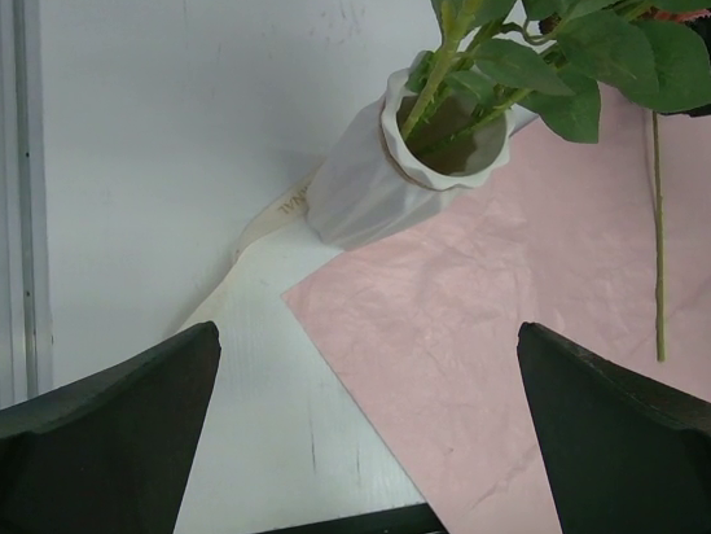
camera depth of the point at column 180, row 44: 0.457 m
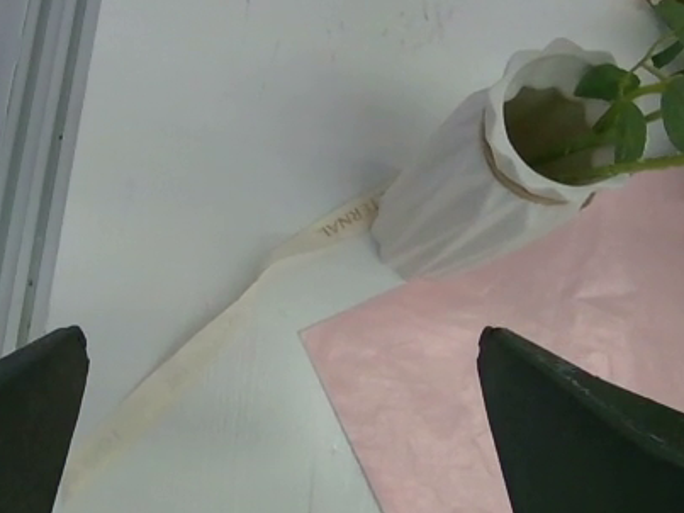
camera depth of the point at column 109, row 145: 0.498 m
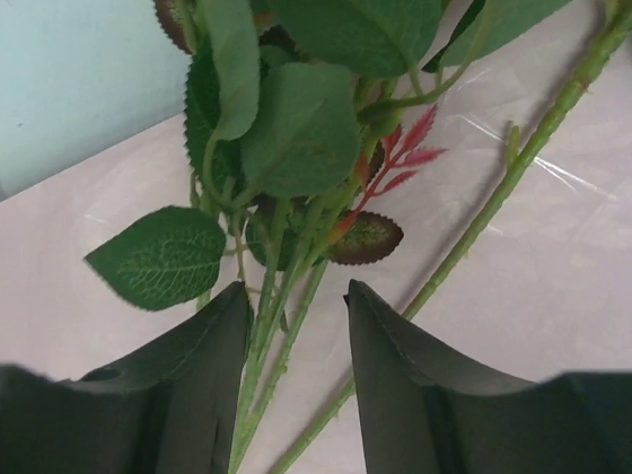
camera depth of the point at column 93, row 332: 0.219 m
